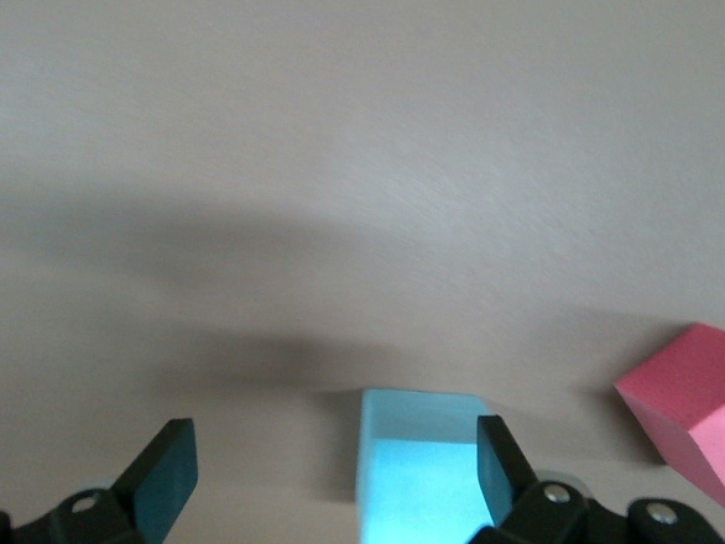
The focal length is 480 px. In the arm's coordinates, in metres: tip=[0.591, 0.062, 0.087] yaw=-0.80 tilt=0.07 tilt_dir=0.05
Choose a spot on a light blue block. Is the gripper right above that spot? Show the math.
Light blue block: pixel (420, 493)
Spot straight below the gripper: (338, 351)
Gap right in the image: about 0.034 m
Gap up in the image: about -0.045 m
Image right, in the arm's axes = (cos(yaw), sin(yaw)) = (cos(-0.80), sin(-0.80)) = (0.697, -0.717)
Image up, in the arm's axes = (-sin(yaw), cos(yaw)) = (0.717, 0.697)
Move = gap right * image right + gap up * image up = 0.034 * (0.697, -0.717) + (-0.045) * (0.717, 0.697) = (-0.009, -0.056) m
Goal = tip + move = (0.591, 0.062) + (-0.009, -0.056) = (0.582, 0.006) m
Distance to move = sqrt((-0.009)^2 + (-0.056)^2) = 0.057 m
Lined up (within 0.02 m)? 0.057 >= 0.02, so no
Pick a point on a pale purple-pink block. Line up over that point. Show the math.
Pale purple-pink block: pixel (694, 396)
Spot straight below the gripper: (338, 351)
Gap right in the image: about 0.166 m
Gap up in the image: about -0.013 m
Image right, in the arm's axes = (cos(yaw), sin(yaw)) = (cos(-0.80), sin(-0.80)) = (0.697, -0.717)
Image up, in the arm's axes = (-sin(yaw), cos(yaw)) = (0.717, 0.697)
Move = gap right * image right + gap up * image up = 0.166 * (0.697, -0.717) + (-0.013) * (0.717, 0.697) = (0.106, -0.128) m
Goal = tip + move = (0.591, 0.062) + (0.106, -0.128) = (0.697, -0.066) m
Distance to move = sqrt(0.106^2 + (-0.128)^2) = 0.166 m
Lined up before moving (within 0.02 m)? 0.166 >= 0.02, so no
